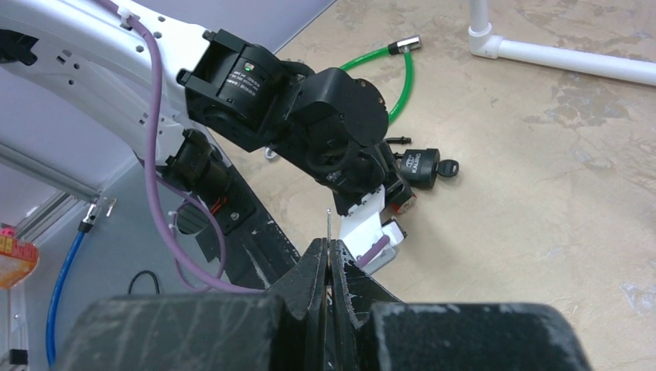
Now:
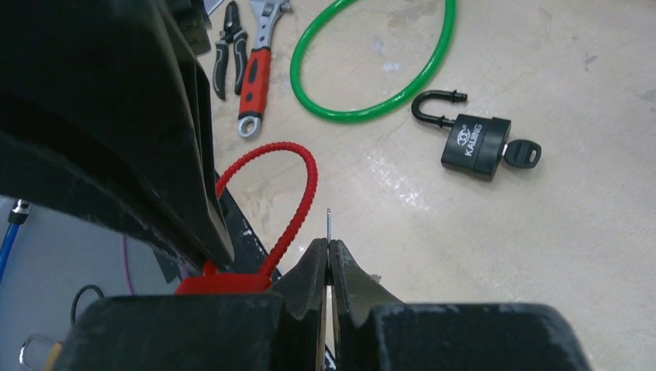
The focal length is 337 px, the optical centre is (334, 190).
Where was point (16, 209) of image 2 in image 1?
[85, 219]
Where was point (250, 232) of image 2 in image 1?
[272, 221]
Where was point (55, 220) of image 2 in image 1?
[115, 227]
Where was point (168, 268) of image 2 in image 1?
[209, 252]
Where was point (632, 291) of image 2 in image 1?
[521, 231]
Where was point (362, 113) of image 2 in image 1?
hidden
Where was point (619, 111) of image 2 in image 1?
[511, 129]
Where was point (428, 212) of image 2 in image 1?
hidden
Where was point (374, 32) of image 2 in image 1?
hidden
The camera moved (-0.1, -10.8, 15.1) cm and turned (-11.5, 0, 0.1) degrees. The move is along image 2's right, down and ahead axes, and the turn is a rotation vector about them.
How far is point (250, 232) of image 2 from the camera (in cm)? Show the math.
Same point in image 1: (272, 221)
Lens distortion: small
With the camera's turn undone = (272, 221) rotated by (11.5, 0, -0.1) degrees = (272, 153)
Shift in y = 153 - 232 = -79 px
Pixels from centre = 153 - 190 = -37 px
Depth = (focal length · move down - pixels from centre · move ahead) / shift = (337 · (-10.8) - (-37) · 15.1) / (-79) = (-3639.6 - (-558.7)) / (-79) = -3080.9 / (-79) = 39.0 cm
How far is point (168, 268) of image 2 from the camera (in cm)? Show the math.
Same point in image 1: (209, 252)
Lens distortion: small
With the camera's turn undone = (209, 252) rotated by (11.5, 0, -0.1) degrees = (211, 184)
Shift in y = 184 - 268 = -84 px
Pixels from centre = 184 - 190 = -6 px
Depth = (focal length · move down - pixels from centre · move ahead) / shift = (337 · (-10.8) - (-6) · 15.1) / (-84) = (-3639.6 - (-90.6)) / (-84) = -3549 / (-84) = 42.2 cm
